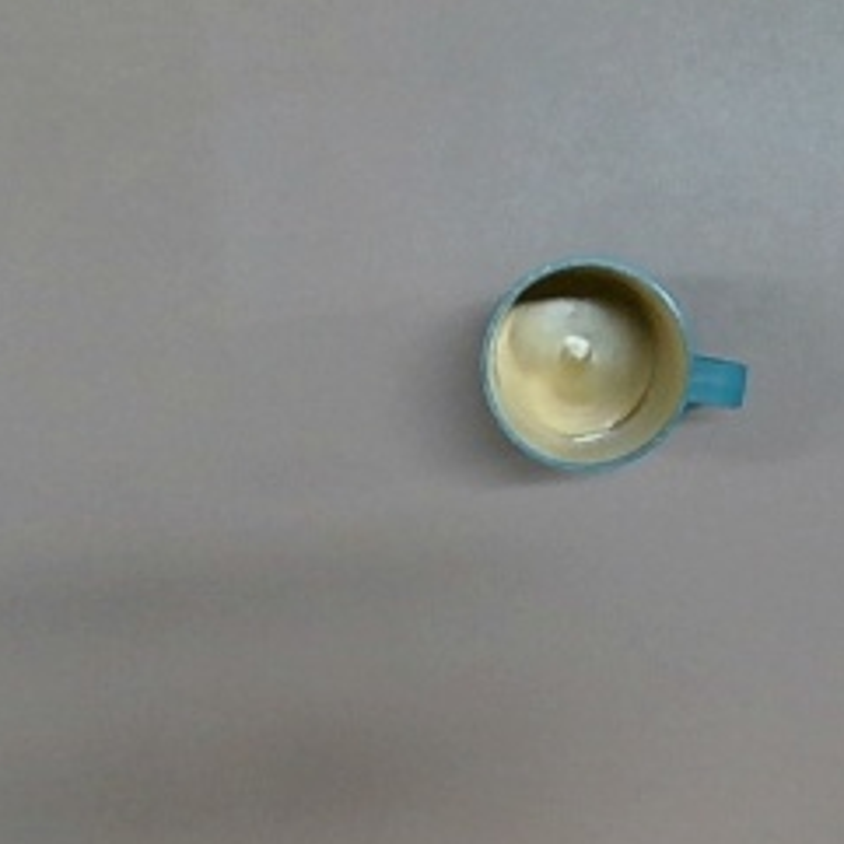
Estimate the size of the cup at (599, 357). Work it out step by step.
Actual size ≈ 9.1 cm
Endpoints: (496, 412), (682, 315)
Size in the image = √((682 − 496)² + (412 − 315)²) = 210 px
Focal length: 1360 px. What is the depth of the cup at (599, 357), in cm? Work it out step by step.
Depth = focal length × actual size ÷ size in the image = 1360 × 9.1 ÷ 210 = 58.9 cm
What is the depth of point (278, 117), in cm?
60.1
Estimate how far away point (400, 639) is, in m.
0.646
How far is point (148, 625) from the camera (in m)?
0.649
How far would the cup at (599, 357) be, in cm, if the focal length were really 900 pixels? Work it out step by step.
Depth = focal length × actual size ÷ size in the image = 900 × 9.1 ÷ 210 = 39.0 cm
